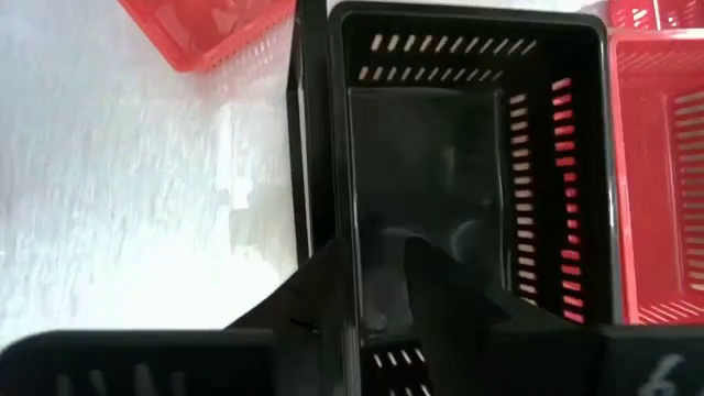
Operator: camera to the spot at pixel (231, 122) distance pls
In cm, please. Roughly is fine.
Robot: The depth is 32 cm.
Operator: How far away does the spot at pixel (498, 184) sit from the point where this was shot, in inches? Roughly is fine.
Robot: It's about 8 in away.
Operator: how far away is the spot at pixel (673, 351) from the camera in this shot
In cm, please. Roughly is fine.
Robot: Looks like 4 cm.
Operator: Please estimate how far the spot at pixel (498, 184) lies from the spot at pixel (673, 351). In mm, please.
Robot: About 169 mm, straight-line.
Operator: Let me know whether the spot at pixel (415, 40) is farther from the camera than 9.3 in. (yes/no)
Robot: no
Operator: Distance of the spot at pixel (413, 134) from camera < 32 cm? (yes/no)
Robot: yes
